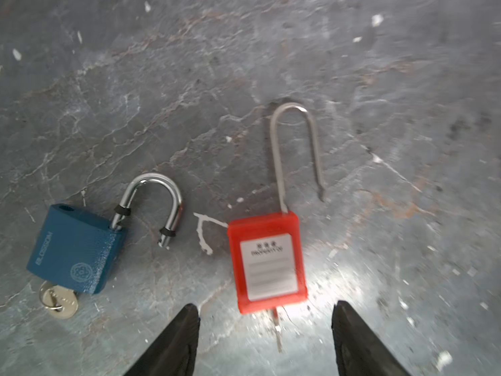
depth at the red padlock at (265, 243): 4.7 inches
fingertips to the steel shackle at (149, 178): 2.5 inches left, 1.5 inches up, 2.1 inches forward
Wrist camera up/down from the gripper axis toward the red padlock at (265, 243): up
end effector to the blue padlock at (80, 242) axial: 1.3 inches
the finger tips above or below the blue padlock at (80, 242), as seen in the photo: below
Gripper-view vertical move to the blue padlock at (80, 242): up
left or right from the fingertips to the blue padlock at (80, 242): left
